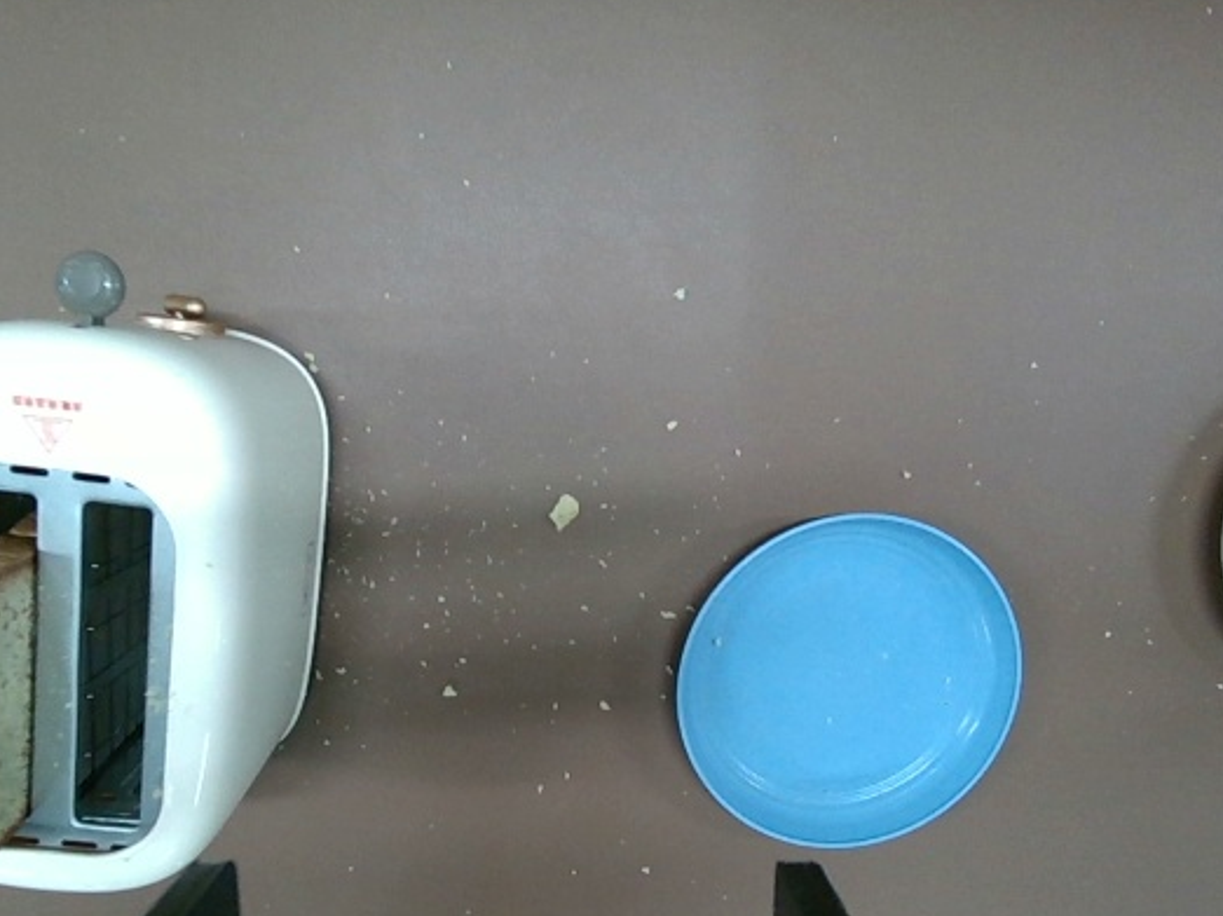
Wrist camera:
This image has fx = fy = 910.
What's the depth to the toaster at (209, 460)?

Approx. 32.9 cm

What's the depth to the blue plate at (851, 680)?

Approx. 53.2 cm

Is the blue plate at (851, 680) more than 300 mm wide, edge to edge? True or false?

False

